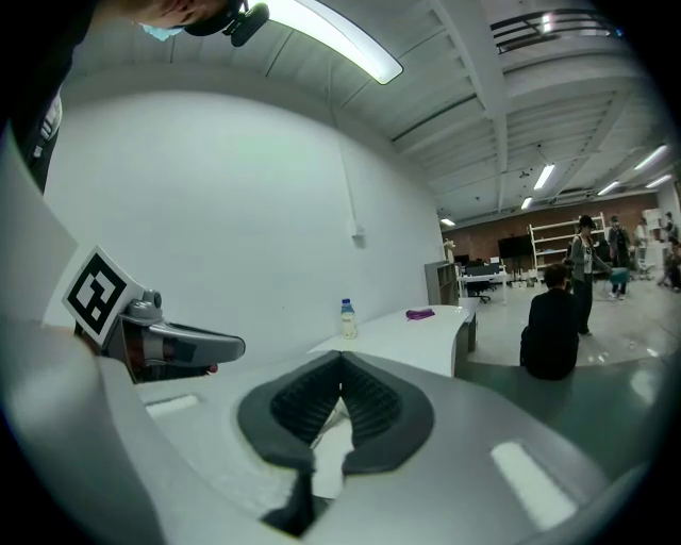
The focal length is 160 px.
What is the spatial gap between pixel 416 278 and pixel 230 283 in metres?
1.515

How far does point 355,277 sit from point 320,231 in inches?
13.53

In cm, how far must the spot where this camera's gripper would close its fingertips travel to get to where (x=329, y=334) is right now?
75.8

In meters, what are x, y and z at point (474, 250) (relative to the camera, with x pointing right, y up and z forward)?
(4.585, 0.735, 4.609)

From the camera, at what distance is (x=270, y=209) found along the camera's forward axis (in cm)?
67.8

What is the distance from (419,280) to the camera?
5.075ft

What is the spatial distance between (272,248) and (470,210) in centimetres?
604.2

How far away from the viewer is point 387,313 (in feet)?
3.751

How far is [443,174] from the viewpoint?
2.385m

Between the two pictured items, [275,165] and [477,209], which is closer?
[275,165]

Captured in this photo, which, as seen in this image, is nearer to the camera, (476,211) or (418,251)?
(418,251)

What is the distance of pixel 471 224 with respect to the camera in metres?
4.503

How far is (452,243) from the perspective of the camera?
2063mm

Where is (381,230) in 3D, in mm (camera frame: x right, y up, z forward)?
(310, 319, 1196)

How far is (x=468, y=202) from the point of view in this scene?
3703 millimetres

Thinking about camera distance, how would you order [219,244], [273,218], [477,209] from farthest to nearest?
[477,209], [273,218], [219,244]

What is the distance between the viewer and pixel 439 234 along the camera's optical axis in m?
2.222

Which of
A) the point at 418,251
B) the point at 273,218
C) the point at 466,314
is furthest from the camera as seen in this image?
the point at 418,251

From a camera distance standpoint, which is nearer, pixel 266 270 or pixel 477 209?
pixel 266 270

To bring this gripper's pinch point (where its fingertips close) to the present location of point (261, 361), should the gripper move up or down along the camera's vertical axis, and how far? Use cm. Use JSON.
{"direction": "down", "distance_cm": 31.8}

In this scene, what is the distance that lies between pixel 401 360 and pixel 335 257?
1.976 ft

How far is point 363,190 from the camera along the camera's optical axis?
1116mm

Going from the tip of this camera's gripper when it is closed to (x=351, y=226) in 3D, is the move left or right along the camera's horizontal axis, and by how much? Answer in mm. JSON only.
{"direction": "right", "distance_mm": 73}

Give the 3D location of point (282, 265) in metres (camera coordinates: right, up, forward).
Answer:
(-0.261, 0.028, 0.694)

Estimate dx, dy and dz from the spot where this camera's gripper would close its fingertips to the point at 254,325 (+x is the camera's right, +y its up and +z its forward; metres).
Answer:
(-0.342, -0.163, 0.484)

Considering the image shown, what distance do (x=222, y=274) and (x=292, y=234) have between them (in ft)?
1.148

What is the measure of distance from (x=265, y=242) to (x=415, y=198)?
5.965 feet
